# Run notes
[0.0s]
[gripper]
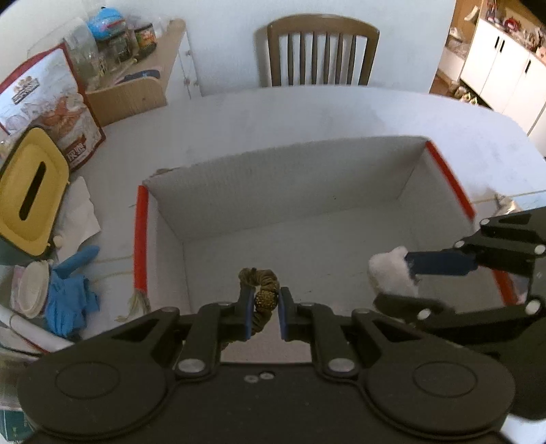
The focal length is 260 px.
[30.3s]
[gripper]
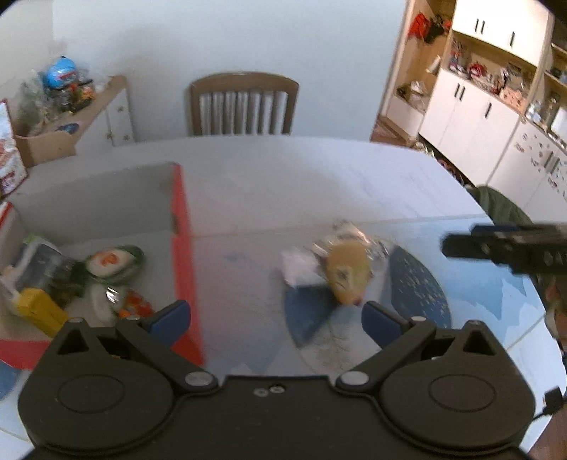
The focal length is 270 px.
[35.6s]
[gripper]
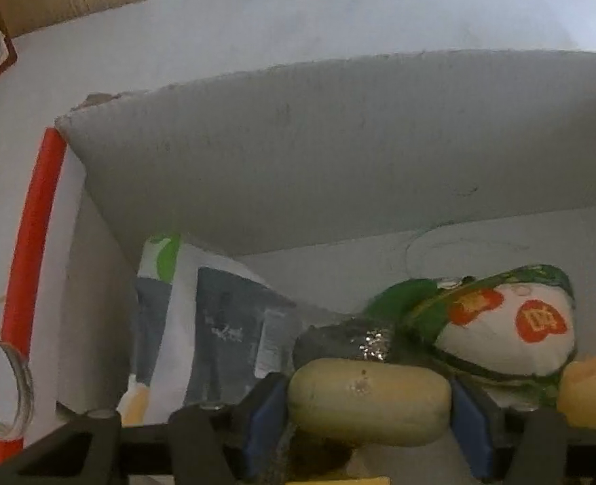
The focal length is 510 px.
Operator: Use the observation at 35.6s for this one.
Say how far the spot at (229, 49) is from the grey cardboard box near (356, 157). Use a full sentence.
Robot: The estimated distance from the grey cardboard box near (356, 157) to the spot at (229, 49) is 20.0 centimetres.
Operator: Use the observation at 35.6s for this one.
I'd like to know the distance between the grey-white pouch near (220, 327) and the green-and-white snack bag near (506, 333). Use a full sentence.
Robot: Measured point to point, the grey-white pouch near (220, 327) and the green-and-white snack bag near (506, 333) are 10.6 centimetres apart.
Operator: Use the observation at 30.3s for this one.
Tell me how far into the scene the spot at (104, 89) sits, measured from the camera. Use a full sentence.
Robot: The camera sees the spot at (104, 89) at a depth of 72.0 centimetres.
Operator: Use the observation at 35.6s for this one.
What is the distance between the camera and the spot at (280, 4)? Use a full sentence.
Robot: As far as I can tell, the spot at (280, 4) is 38.8 centimetres from the camera.
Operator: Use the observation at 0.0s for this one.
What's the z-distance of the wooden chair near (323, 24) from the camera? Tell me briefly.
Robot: The depth of the wooden chair near (323, 24) is 66.0 centimetres.
